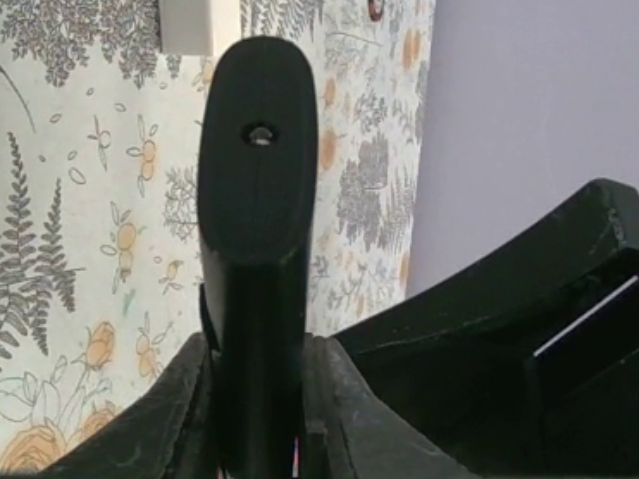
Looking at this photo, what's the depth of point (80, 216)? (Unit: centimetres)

Estimated at 26.2 cm.

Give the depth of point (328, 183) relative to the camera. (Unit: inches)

Its depth is about 21.1 in.

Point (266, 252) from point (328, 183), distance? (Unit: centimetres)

roughly 45.3 cm

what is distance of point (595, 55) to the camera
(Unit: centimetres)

80.3 cm, roughly.

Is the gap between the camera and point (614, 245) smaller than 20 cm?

Yes.

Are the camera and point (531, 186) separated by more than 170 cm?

No.

